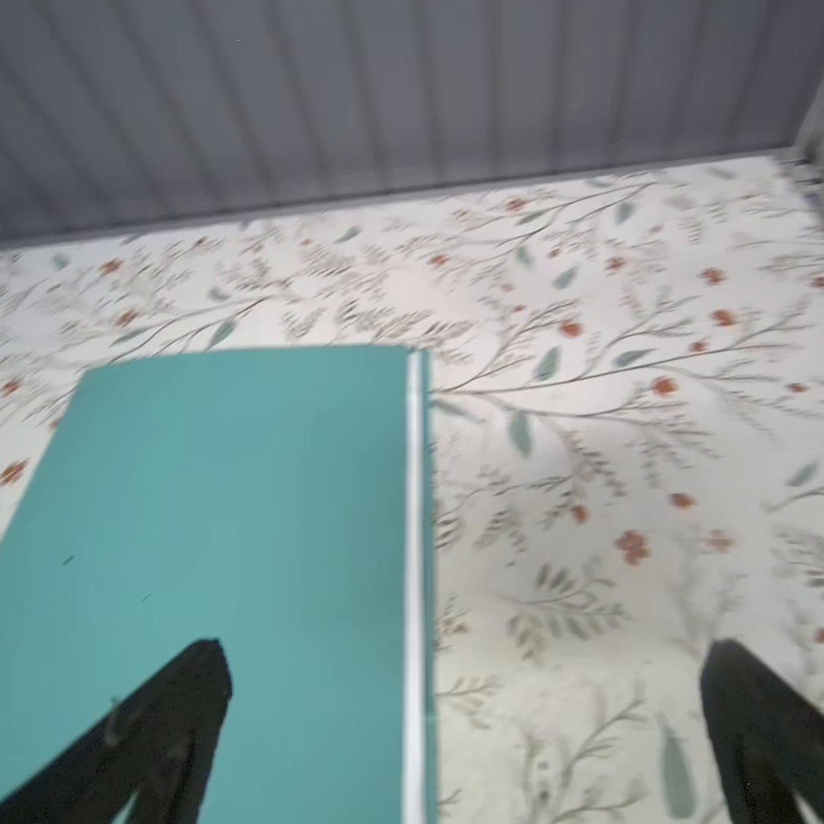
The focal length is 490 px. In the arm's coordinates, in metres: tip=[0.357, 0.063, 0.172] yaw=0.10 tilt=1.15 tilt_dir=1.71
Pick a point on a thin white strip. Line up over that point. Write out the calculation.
Thin white strip: at (412, 808)
Where the gripper would land: (491, 751)
Error right in the image ≈ -0.035 m
Error up in the image ≈ -0.019 m
Image right, in the arm's axes = (cos(yaw), sin(yaw)) = (cos(0.10), sin(0.10)) = (0.995, 0.100)
Image up, in the arm's axes = (-sin(yaw), cos(yaw)) = (-0.100, 0.995)
Move = error right × image right + error up × image up = -0.035 × (0.995, 0.100) + (-0.019) × (-0.100, 0.995) = (-0.033, -0.022) m
Goal = tip + move = (0.357, 0.063) + (-0.033, -0.022) = (0.324, 0.041) m
Distance to move = √((-0.033)² + (-0.022)²) = 0.040 m
Lined up to begin with (within 0.02 m)? 0.040 ≥ 0.02, so no
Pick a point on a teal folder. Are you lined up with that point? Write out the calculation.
Teal folder: at (222, 511)
Where the gripper would land: (491, 751)
Error right in the image ≈ -0.157 m
Error up in the image ≈ 0.113 m
Image right, in the arm's axes = (cos(yaw), sin(yaw)) = (cos(0.10), sin(0.10)) = (0.995, 0.100)
Image up, in the arm's axes = (-sin(yaw), cos(yaw)) = (-0.100, 0.995)
Move = error right × image right + error up × image up = -0.157 × (0.995, 0.100) + 0.113 × (-0.100, 0.995) = (-0.168, 0.097) m
Goal = tip + move = (0.357, 0.063) + (-0.168, 0.097) = (0.189, 0.160) m
Distance to move = √((-0.168)² + 0.097²) = 0.194 m
Lined up (within 0.02 m)? 0.194 ≥ 0.02, so no
